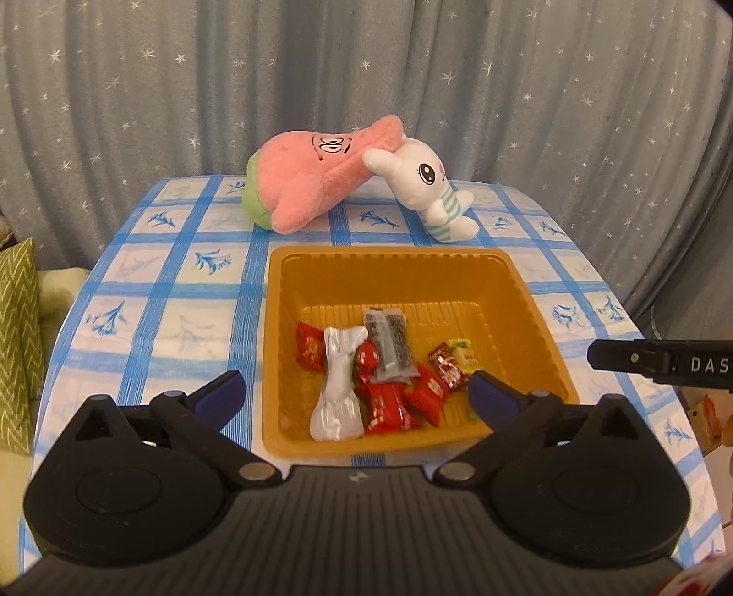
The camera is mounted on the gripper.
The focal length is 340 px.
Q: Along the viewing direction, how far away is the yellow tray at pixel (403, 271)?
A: About 14.5 inches.
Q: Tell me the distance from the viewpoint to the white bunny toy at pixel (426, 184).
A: Maybe 16.4 inches.
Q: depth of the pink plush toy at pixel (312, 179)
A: Its depth is about 16.2 inches.
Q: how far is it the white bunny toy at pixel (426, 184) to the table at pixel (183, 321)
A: ~13.2 inches
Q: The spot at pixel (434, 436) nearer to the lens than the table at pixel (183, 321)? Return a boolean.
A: true
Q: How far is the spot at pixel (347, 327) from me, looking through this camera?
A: 14.2 inches from the camera.
